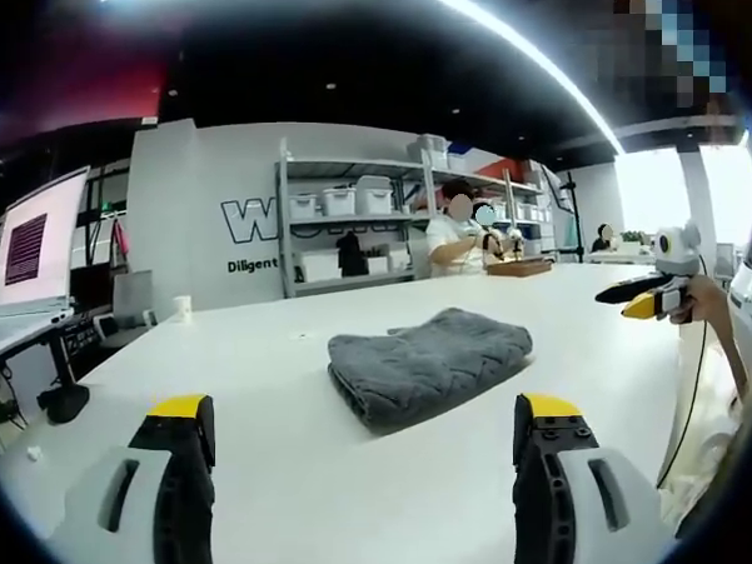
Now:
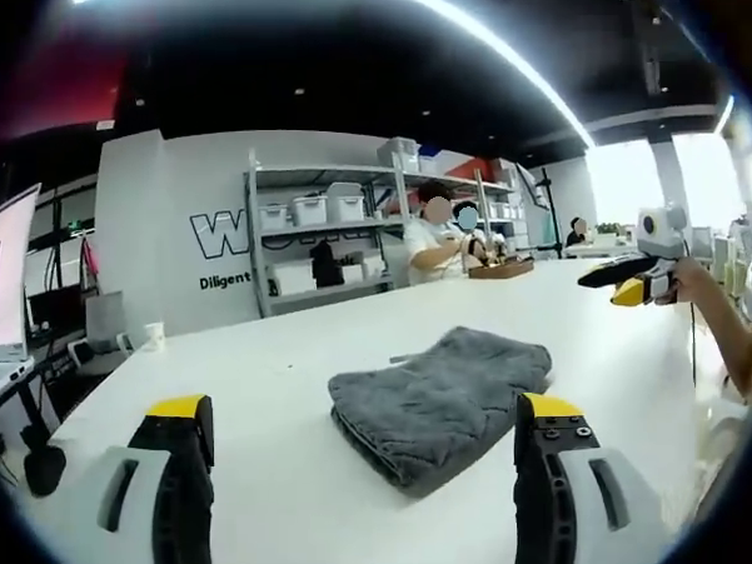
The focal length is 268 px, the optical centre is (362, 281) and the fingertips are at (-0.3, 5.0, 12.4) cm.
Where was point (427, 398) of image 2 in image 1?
[406, 357]
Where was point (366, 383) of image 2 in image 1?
[360, 344]
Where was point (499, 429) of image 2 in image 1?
[467, 391]
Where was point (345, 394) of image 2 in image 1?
[340, 350]
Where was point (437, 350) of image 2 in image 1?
[429, 325]
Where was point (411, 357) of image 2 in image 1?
[405, 329]
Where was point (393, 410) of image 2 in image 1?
[374, 363]
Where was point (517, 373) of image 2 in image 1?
[493, 347]
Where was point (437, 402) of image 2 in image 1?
[414, 361]
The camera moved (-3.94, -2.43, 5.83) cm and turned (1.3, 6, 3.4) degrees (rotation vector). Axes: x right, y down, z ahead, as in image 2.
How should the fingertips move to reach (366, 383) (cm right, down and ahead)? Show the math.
Same point in image 1: (360, 344)
Lens distortion: too large to triangulate
Depth by eye ≈ 29.6 cm
Right of the camera ≈ 0.5 cm
Down from the camera ≈ 11.9 cm
Offset = (right, down, depth) - fingertips = (0.5, 11.9, 29.6) - (-0.3, 5.0, 12.4) = (0.8, 6.9, 17.2) cm
If I closed now, would that point be between the fingertips? no
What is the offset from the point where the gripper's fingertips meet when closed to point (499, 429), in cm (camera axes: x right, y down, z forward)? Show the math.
Same point in image 1: (467, 391)
Lens distortion: too large to triangulate
Depth by eye ≈ 20.2 cm
Right of the camera ≈ 13.2 cm
Down from the camera ≈ 14.1 cm
Offset = (right, down, depth) - fingertips = (13.2, 14.1, 20.2) - (-0.3, 5.0, 12.4) = (13.5, 9.1, 7.8) cm
If I closed now, would that point be between the fingertips? no
